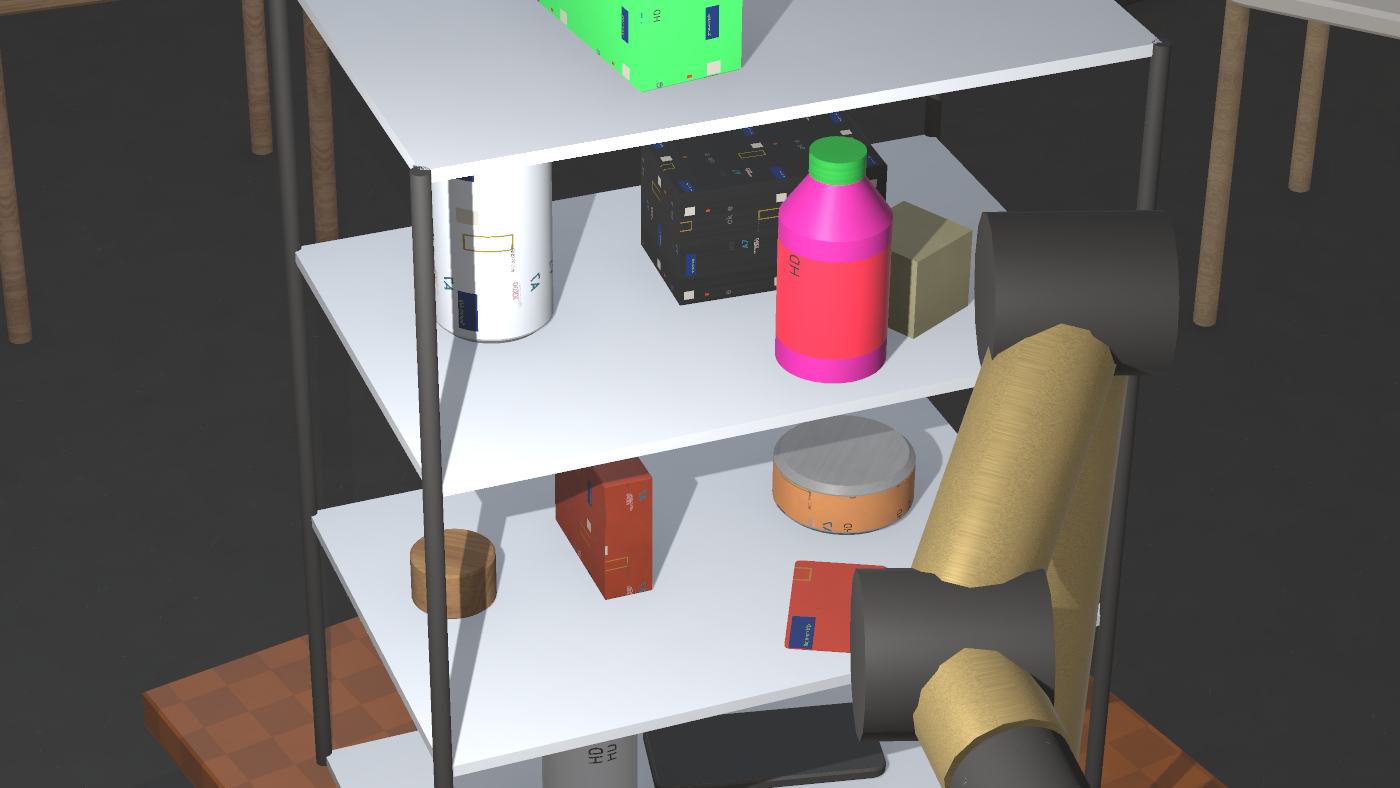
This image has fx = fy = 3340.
**Is the spot at [1391, 706] nearer the camera than the phone at [763, 749], or is it the reverse?**
phone at [763, 749]

**How far does the camera sit from the box at [609, 523] (feet)?**
6.2

**Which is farther from the spot the photo was taken from, the spot at [411, 168] or the card at [821, 606]?**
card at [821, 606]

**At what distance from the camera does the spot at [1111, 724] appear (feet)?**
7.0

**From where this photo was taken, how far away is the bottle at [833, 269] (feet)?**
5.7

